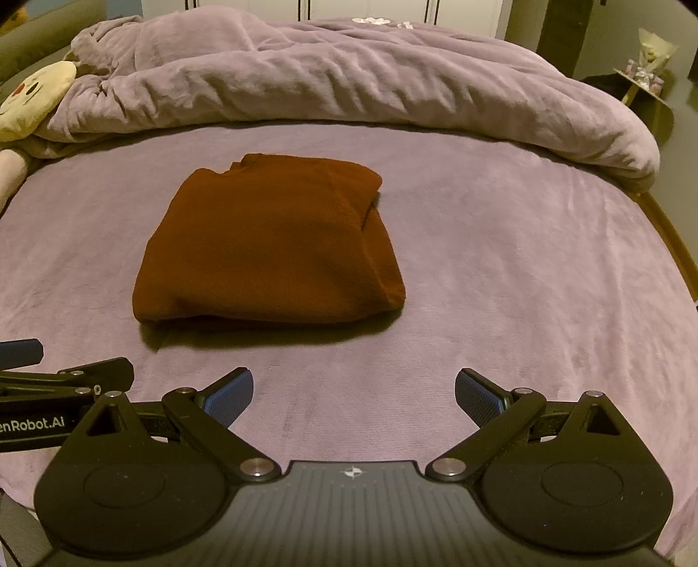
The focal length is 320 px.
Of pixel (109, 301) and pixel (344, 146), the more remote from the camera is pixel (344, 146).
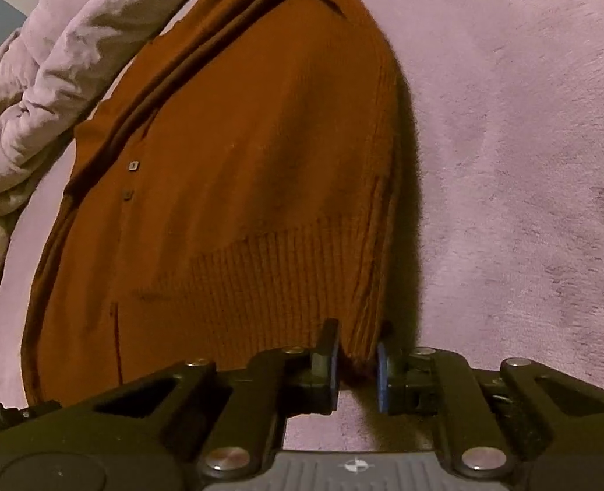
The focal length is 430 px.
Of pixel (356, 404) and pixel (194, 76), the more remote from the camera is pixel (194, 76).
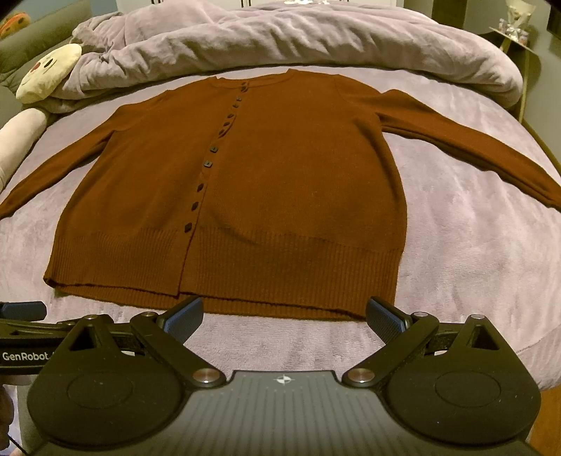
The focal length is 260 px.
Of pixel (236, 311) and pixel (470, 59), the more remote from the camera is pixel (470, 59).
